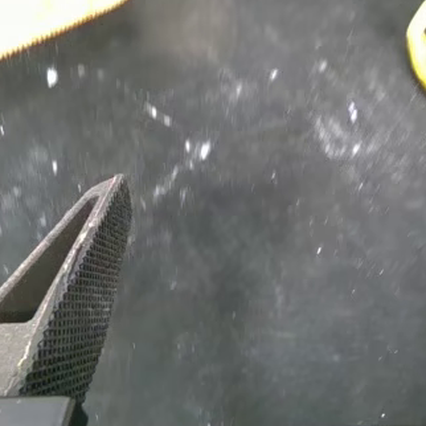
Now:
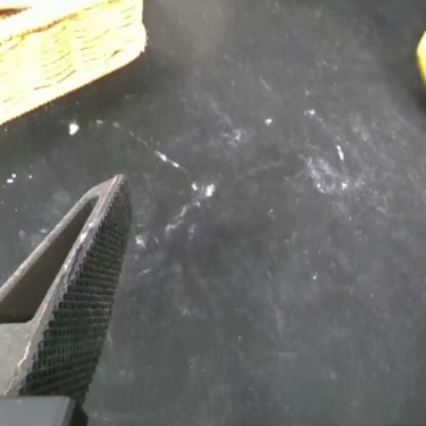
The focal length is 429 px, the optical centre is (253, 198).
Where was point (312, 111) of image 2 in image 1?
[323, 64]
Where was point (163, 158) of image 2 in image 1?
[153, 112]
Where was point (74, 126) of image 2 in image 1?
[53, 73]
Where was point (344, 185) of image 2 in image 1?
[356, 149]
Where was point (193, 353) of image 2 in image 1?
[182, 331]
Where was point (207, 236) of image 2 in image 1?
[200, 201]
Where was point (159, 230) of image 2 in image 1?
[147, 194]
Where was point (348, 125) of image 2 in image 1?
[363, 80]
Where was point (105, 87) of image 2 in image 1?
[88, 30]
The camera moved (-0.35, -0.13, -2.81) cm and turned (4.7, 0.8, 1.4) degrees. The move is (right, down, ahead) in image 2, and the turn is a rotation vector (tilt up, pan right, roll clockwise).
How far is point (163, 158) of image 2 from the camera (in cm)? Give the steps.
Match in image 1: (153, 112)
Lens distortion: small
Without the rotation = (153, 112) rotated by (-4.7, -0.8, -1.4) degrees = (146, 150)
Shift in x = 146 - 163 = -17 px
Pixels from centre = 146 - 253 = -107 px
Depth = (focal length × move right - pixels from centre × move ahead) / shift = (429 × (-0.35) - (-107) × (-2.81)) / (-17) = (-150.15 - 300.67) / (-17) = -450.82 / (-17) = 26.5 cm
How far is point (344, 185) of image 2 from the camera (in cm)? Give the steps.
Match in image 1: (356, 149)
Lens distortion: small
Without the rotation = (356, 149) rotated by (-4.7, -0.8, -1.4) degrees = (348, 182)
Shift in x = 348 - 344 = 4 px, too small to triangulate
Estimated depth ≈ 29.4 cm
